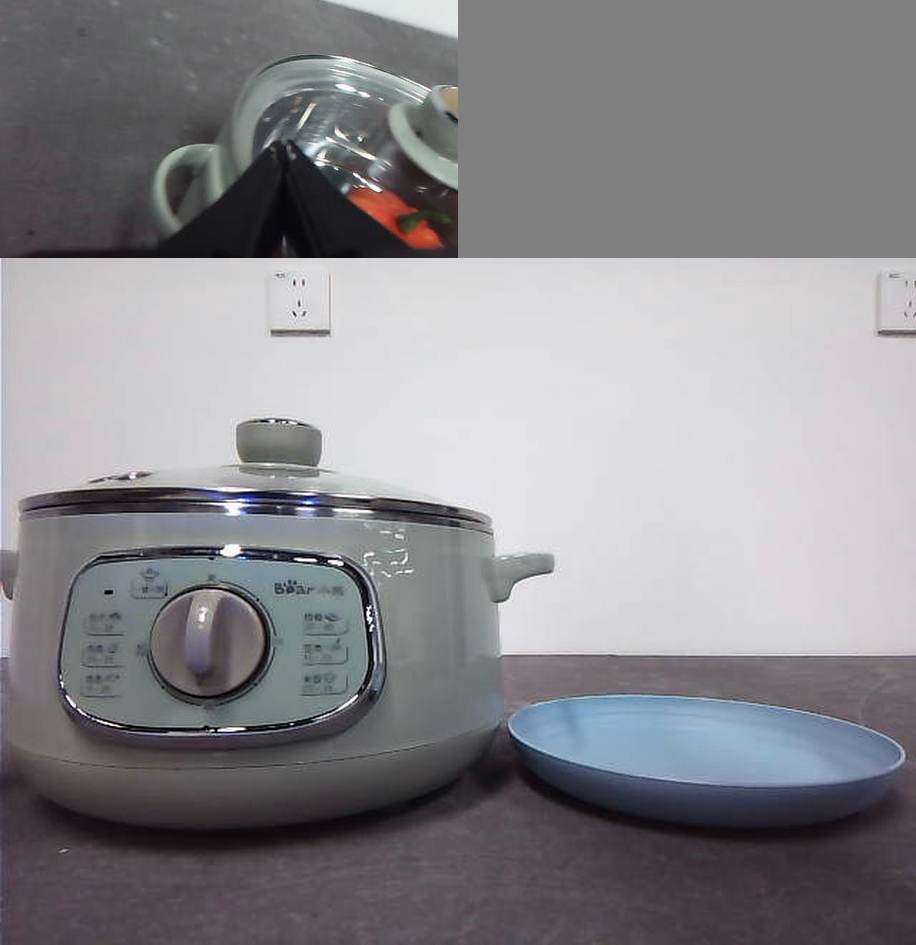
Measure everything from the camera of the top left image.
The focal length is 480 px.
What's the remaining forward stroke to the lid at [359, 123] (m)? 0.222 m
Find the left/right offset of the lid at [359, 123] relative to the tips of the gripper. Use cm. Right by 6.1 cm
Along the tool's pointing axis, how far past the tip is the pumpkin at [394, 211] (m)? 0.148 m
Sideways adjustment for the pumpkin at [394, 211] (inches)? Right by 2.9 in
